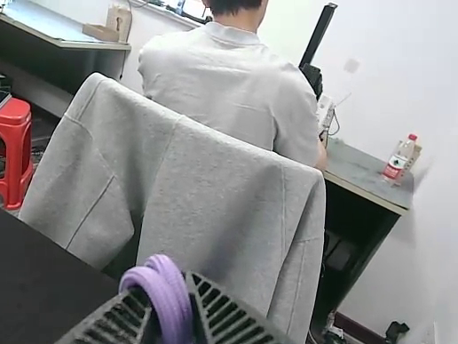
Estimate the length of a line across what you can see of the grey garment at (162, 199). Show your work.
Physical span ≈ 55.7 cm
Edges: (47, 148), (318, 268)
Apparent span = √((318 - 47)² + (268 - 148)²) = 296 px
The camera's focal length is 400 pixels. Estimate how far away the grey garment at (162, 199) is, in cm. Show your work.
Depth = focal length × physical span / apparent span = 400 × 55.7 / 296 = 75.3 cm
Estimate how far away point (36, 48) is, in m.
2.294
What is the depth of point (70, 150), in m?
0.767
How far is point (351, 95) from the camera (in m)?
1.728
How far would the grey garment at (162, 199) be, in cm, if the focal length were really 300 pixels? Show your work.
Depth = focal length × physical span / apparent span = 300 × 55.7 / 296 = 56.5 cm
